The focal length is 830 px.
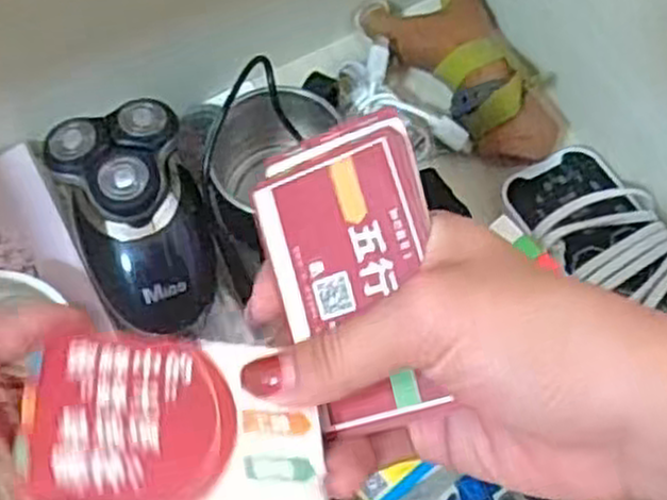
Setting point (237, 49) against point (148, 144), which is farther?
point (237, 49)

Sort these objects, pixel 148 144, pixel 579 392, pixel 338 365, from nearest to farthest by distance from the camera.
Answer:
pixel 579 392 → pixel 338 365 → pixel 148 144

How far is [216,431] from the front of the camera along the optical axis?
0.224 meters

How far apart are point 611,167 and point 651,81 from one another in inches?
2.29

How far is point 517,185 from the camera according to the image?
0.414 meters

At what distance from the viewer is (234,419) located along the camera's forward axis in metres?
0.228

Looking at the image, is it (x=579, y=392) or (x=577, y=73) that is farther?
(x=577, y=73)

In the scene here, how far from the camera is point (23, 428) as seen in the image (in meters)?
0.207

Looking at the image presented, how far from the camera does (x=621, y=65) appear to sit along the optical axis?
382 mm

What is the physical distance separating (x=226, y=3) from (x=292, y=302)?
0.797 ft

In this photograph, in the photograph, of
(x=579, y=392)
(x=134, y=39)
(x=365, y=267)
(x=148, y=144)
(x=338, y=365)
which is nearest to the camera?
(x=579, y=392)

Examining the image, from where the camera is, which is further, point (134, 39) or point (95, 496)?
point (134, 39)

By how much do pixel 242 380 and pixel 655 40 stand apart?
0.237 metres

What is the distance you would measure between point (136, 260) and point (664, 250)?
0.793 ft

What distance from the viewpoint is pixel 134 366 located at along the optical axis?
0.750 ft

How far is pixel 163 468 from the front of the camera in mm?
212

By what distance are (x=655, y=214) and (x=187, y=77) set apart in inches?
9.71

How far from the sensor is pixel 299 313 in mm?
251

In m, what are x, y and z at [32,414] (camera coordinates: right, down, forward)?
(-0.077, 0.042, 0.210)

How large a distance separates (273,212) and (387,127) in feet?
0.147

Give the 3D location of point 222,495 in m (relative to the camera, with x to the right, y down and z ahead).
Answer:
(-0.029, 0.064, 0.213)

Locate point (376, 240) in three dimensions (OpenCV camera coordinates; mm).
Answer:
(12, -3, 240)

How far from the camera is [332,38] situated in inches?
17.77
